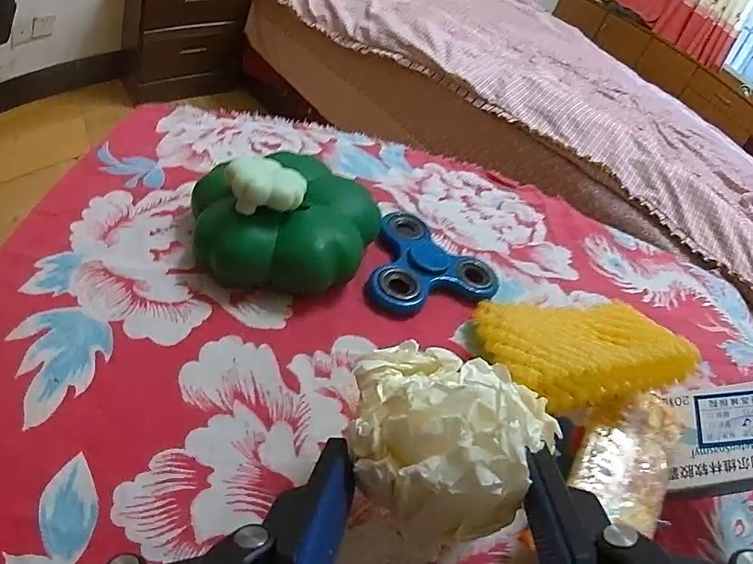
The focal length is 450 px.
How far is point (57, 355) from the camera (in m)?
0.130
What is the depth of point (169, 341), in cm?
15.6
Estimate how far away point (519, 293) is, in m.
0.252
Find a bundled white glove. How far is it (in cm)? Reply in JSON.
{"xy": [441, 434], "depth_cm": 10.3}
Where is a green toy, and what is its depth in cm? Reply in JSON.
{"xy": [310, 247], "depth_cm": 18.1}
